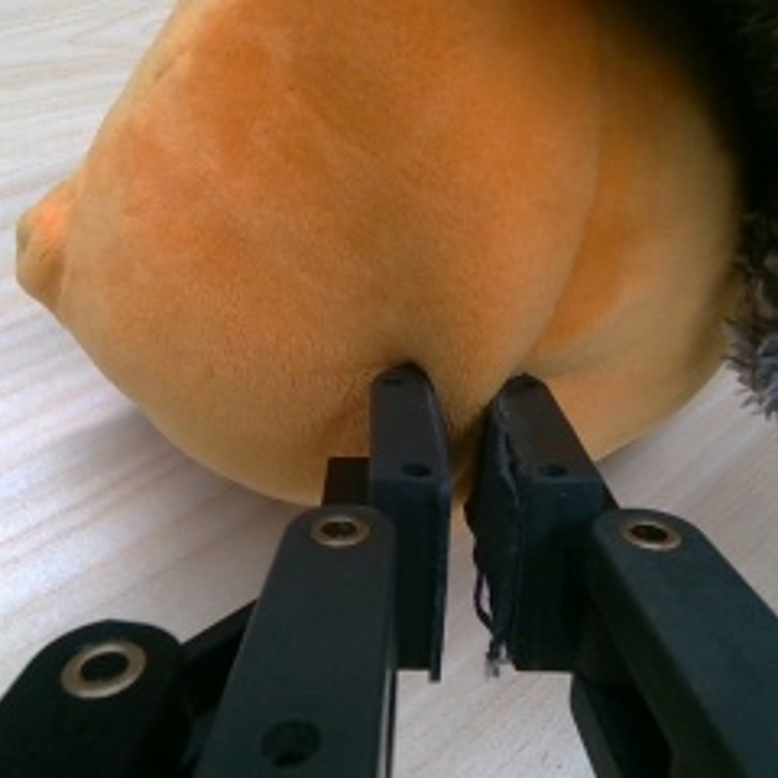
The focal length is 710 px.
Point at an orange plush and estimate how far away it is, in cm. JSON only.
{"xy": [400, 183], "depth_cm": 10.7}
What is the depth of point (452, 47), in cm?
10.1
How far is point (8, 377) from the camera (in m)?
0.167
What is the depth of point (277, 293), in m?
0.119
